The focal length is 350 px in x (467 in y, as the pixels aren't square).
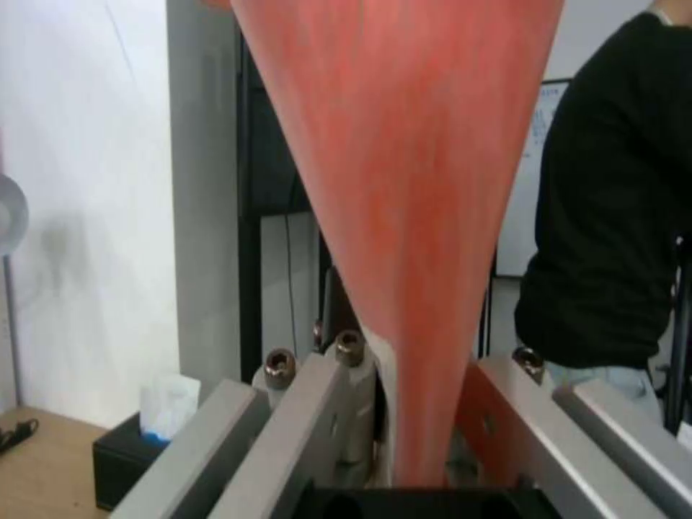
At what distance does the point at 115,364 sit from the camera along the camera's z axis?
2.632 feet

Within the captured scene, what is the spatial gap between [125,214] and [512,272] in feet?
6.986

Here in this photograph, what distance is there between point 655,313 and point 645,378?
114mm

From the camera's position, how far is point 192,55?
2.413 feet

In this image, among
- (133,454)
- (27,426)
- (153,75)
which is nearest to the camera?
(133,454)

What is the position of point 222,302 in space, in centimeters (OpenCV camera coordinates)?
(-30.7, 7.9, 85.7)

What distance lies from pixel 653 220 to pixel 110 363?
1.225m

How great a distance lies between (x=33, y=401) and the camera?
0.908m

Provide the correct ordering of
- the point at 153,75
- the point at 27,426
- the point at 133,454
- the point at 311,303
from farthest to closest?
the point at 311,303, the point at 27,426, the point at 153,75, the point at 133,454

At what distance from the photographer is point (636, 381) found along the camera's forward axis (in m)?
0.806

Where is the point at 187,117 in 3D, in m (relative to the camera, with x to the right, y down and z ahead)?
(-0.337, -0.223, 0.733)

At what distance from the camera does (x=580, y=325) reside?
82.9cm

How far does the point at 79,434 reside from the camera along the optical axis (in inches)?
32.04

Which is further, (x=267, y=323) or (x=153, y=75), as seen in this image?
(x=267, y=323)

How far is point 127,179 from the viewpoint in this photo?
0.742 metres

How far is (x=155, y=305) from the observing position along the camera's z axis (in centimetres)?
75.0

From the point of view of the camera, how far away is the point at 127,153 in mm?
735

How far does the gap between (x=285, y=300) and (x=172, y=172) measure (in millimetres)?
500

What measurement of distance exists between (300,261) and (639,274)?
92.9cm

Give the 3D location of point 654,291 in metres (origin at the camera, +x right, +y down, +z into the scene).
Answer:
(0.690, 0.055, 0.787)

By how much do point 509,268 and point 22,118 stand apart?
230.2cm

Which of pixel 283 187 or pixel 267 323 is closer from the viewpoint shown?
pixel 283 187
